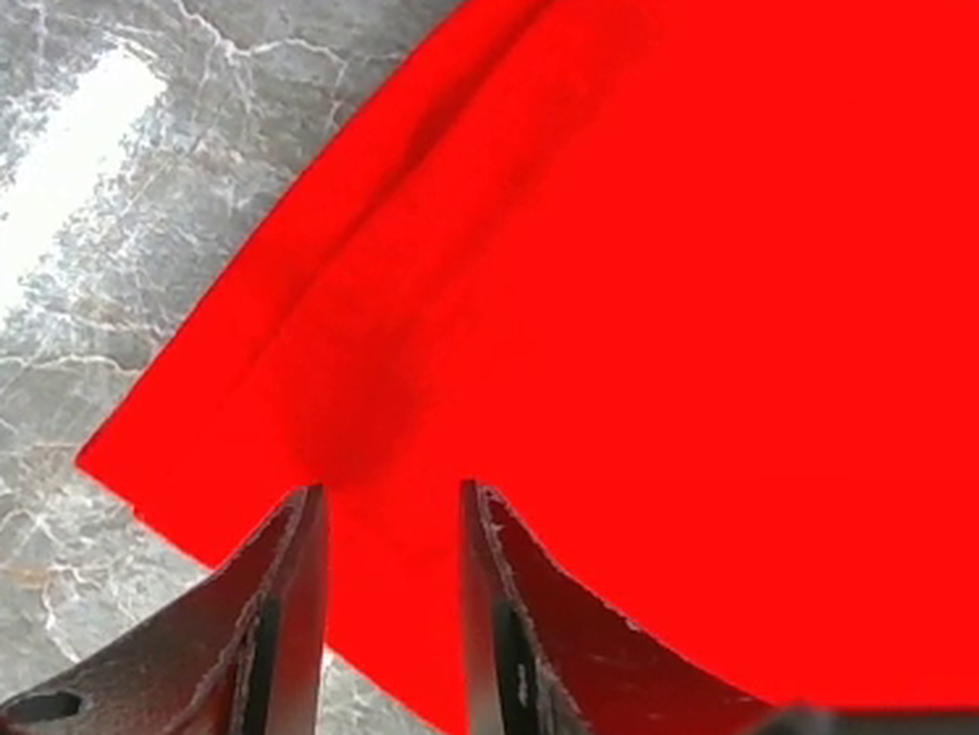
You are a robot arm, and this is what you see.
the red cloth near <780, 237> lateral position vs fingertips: 0.064m to the right.
